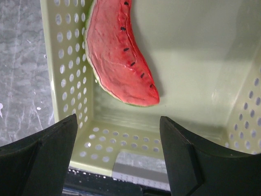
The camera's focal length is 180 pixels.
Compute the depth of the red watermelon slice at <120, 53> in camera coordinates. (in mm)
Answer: 196 millimeters.
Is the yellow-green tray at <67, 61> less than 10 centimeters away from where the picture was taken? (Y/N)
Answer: N.
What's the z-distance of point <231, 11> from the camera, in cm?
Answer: 18.3 centimeters.
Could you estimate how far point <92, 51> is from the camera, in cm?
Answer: 18.4 centimeters.
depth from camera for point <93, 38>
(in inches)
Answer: 7.1 inches.
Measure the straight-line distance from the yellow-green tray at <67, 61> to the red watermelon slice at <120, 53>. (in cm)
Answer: 5.7 centimeters.
